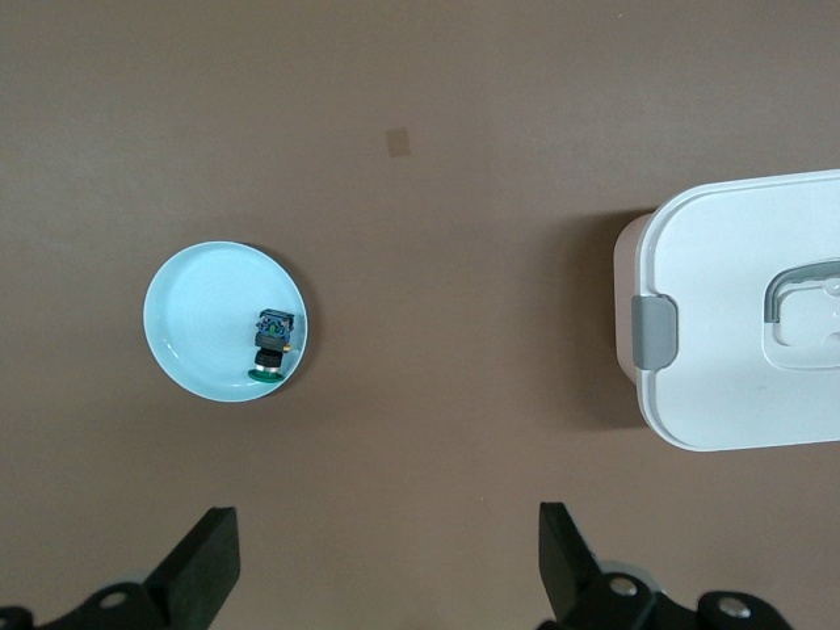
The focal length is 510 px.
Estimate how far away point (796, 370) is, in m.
0.437
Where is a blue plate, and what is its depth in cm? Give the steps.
Location: (208, 294)
Endpoints: (145, 321), (306, 321)
Apparent size = 306 - 145 = 161 px
Real size ≈ 18.2 cm
Distance from the camera = focal length * real size / apparent size = 510 * 18.2 / 161 = 57.7 cm
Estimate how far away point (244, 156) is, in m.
0.552
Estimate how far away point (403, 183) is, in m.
0.556
